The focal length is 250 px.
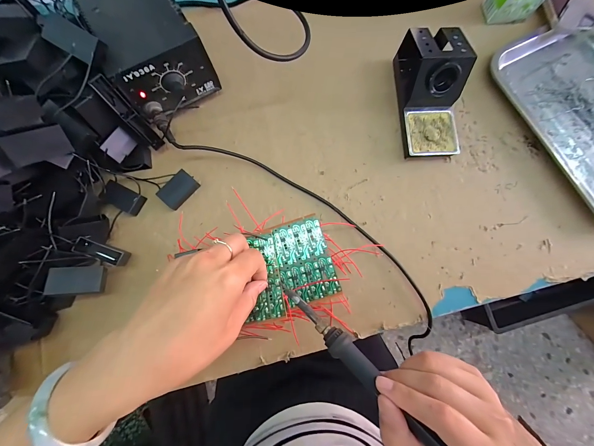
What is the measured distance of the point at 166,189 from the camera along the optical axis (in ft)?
1.08

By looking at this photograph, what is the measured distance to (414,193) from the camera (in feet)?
1.15

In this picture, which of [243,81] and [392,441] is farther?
[243,81]

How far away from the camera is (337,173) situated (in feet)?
1.17

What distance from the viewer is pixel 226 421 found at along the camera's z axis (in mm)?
750

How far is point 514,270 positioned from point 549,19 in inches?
15.05

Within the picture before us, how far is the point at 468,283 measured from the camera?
329 millimetres

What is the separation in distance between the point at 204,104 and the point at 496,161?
433 millimetres

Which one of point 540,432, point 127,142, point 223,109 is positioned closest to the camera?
point 127,142

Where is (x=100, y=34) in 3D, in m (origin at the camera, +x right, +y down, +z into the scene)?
(-0.225, -0.216, 0.287)

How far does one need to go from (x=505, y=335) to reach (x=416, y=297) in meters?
1.06

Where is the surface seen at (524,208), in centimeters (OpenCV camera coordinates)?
(31.2, -2.0, 34.4)

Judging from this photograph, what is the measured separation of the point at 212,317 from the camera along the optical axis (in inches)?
6.75

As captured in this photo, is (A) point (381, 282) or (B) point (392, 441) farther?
(A) point (381, 282)

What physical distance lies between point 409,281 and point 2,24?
52.5 centimetres

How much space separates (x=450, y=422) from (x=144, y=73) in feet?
1.41

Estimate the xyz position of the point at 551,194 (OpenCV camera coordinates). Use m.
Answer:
(0.352, -0.039, 0.347)

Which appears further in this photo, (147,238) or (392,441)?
(147,238)

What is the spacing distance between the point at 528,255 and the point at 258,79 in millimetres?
452

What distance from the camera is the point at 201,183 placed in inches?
13.82

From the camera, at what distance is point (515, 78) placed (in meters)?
0.38

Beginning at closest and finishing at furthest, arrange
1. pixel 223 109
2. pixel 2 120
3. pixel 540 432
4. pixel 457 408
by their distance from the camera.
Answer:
pixel 457 408, pixel 2 120, pixel 223 109, pixel 540 432

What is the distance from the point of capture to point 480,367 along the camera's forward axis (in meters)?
1.00
